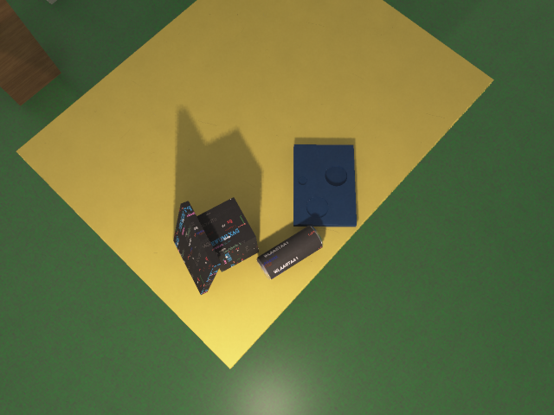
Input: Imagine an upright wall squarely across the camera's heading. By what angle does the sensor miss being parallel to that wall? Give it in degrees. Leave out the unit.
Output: 72
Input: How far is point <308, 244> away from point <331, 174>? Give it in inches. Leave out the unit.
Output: 7.2
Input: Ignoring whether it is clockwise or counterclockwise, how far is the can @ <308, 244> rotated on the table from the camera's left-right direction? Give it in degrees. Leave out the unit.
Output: 32
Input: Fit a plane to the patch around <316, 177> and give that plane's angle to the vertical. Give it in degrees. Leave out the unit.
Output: 90
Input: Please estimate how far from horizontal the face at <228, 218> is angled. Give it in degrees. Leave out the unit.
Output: 0
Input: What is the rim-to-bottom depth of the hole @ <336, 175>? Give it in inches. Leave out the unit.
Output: 0.3
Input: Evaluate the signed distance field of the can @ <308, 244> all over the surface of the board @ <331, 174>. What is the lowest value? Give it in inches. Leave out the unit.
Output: 0.3
